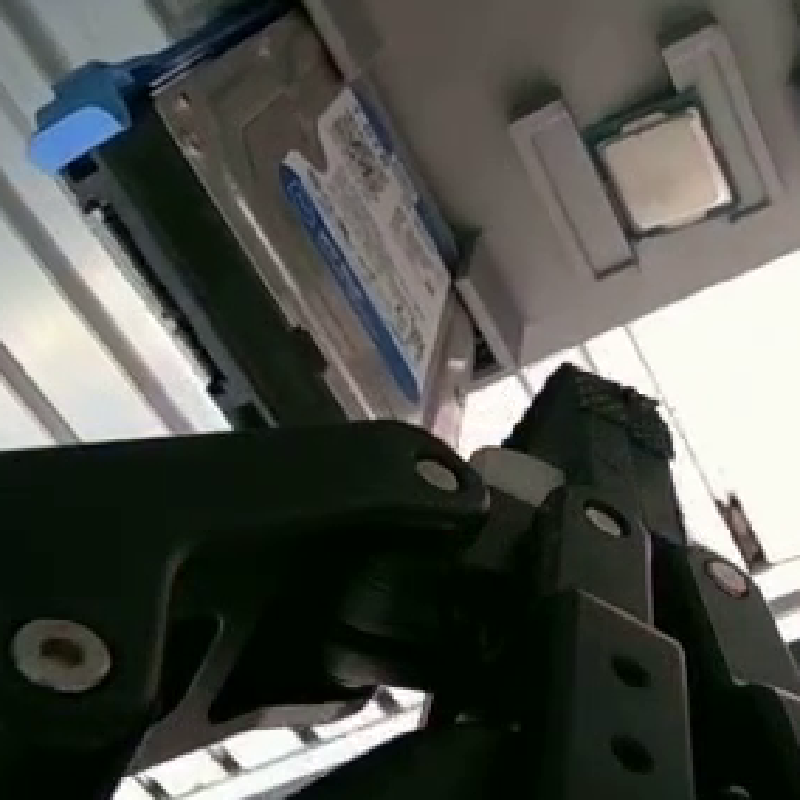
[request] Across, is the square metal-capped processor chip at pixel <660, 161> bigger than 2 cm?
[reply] Yep
